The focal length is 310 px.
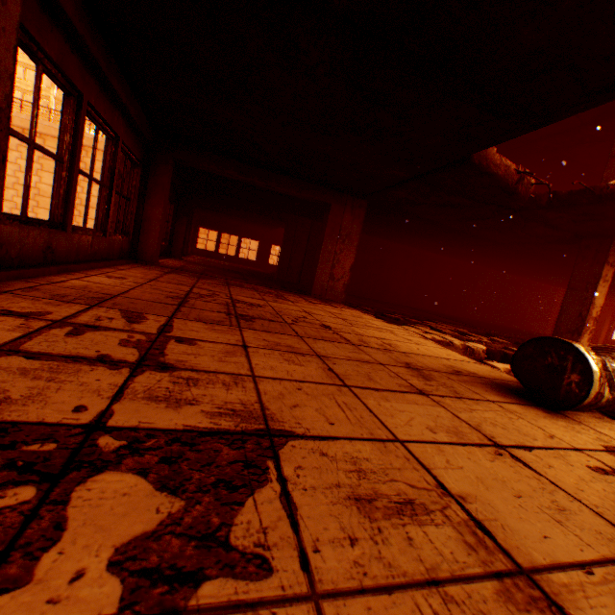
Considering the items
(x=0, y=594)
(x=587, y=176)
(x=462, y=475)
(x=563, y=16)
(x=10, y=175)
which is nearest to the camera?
(x=0, y=594)

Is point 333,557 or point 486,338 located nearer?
point 333,557

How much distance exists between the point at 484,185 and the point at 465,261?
10.7 metres

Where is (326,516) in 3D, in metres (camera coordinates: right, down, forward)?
(0.05, 0.54, 0.80)

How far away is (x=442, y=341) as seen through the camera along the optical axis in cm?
547

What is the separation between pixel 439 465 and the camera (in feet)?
3.82

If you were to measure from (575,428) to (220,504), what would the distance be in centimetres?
228

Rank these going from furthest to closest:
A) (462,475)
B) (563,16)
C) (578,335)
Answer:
(578,335)
(563,16)
(462,475)

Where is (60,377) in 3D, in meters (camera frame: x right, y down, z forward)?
(-0.97, 0.27, 1.20)

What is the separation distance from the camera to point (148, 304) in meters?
2.83

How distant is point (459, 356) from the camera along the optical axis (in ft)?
12.0

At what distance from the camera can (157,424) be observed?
40.7 inches

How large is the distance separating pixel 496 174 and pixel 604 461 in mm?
4389

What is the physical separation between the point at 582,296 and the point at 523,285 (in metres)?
10.7

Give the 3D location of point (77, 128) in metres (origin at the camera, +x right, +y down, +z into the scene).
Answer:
(-2.65, -2.06, 3.54)

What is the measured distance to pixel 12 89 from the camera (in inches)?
84.4

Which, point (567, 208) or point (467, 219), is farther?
point (467, 219)

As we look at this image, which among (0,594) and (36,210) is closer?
(0,594)

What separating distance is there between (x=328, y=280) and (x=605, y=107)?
24.5 ft

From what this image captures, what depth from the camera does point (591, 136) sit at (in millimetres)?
8141

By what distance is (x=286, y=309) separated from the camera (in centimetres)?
443

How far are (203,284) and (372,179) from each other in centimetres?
385

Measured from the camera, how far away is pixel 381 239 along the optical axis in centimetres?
1358
